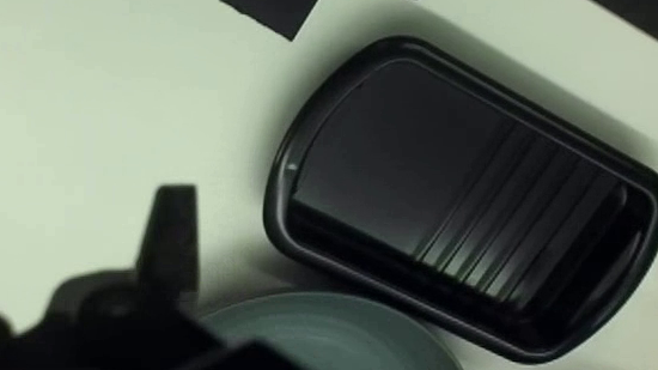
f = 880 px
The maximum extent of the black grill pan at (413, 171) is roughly 0.239 m.
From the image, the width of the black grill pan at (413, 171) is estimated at 0.150 m.
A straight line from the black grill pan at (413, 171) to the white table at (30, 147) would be 0.234 m long.
